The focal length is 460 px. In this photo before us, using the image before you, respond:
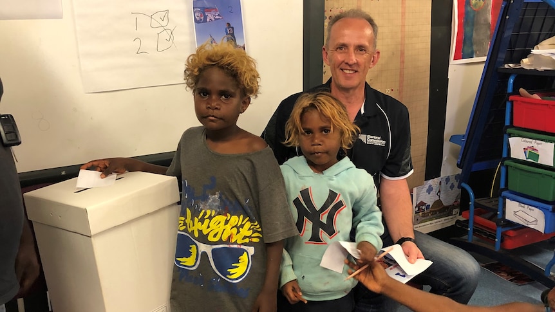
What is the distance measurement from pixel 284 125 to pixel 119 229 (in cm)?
67

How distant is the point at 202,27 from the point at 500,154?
175cm

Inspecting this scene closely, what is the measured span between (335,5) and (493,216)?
56.2 inches

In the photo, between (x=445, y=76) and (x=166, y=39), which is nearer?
(x=166, y=39)

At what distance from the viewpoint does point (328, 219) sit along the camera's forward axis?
1286 mm

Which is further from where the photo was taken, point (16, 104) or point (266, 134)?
point (266, 134)

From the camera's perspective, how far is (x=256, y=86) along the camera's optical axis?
126 centimetres

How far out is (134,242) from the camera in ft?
3.88

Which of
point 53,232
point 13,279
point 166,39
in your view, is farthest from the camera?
point 166,39

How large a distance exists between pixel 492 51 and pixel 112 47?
1.69 metres

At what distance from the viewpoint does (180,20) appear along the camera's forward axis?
61.9 inches

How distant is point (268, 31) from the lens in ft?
5.89

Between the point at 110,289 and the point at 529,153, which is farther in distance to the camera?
the point at 529,153

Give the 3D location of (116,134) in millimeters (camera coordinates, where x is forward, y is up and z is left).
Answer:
(1524, 70, 533)

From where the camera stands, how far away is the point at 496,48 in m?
2.15

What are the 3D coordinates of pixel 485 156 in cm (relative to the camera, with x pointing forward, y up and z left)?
(243, 0, -110)

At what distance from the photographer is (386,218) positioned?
1628mm

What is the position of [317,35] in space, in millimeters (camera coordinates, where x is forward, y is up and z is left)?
(1920, 503, -165)

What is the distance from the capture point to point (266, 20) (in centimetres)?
178

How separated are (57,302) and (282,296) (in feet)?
2.06

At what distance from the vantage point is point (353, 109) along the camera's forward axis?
1.60 m

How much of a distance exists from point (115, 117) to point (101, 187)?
37 centimetres

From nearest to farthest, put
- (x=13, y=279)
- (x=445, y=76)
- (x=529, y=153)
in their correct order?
(x=13, y=279) < (x=529, y=153) < (x=445, y=76)
